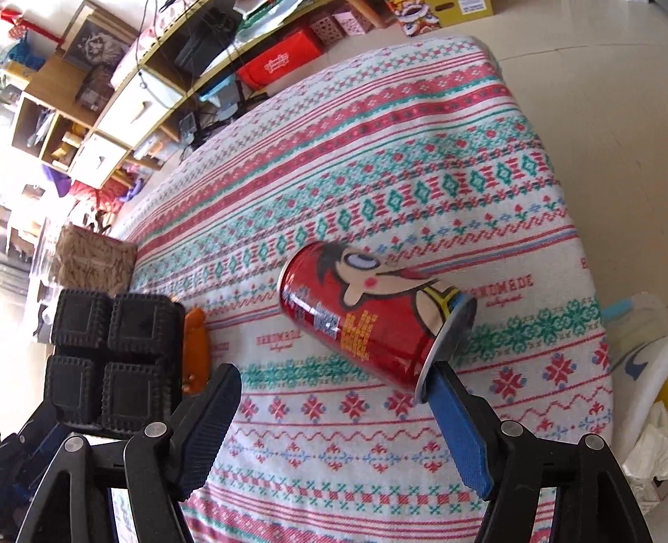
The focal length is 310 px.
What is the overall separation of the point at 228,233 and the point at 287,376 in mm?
138

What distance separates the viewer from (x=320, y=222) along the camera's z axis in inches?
8.29

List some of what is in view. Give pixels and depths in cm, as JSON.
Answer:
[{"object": "red can", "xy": [368, 317], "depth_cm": 12.6}]

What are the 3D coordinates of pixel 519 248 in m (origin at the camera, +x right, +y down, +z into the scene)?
(0.098, -0.018, 0.146)

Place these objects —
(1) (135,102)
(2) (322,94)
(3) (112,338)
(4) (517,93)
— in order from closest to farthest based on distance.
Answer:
(3) (112,338) → (2) (322,94) → (4) (517,93) → (1) (135,102)

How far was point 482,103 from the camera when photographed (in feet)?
0.570

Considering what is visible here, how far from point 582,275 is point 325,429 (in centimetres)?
17.0

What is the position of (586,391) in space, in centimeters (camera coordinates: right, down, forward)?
(12.4, 5.4, 11.0)

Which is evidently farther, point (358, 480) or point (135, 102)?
point (135, 102)

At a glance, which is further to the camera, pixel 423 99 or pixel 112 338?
pixel 423 99

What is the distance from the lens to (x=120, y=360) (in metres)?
0.176

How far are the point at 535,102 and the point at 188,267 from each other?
0.660 m

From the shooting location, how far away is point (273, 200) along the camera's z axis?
24.1cm

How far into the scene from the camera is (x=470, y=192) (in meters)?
0.166

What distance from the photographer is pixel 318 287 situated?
14.3cm

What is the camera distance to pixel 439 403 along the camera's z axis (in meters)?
0.083

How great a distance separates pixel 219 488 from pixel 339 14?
1106 mm

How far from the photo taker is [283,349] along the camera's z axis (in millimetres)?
202
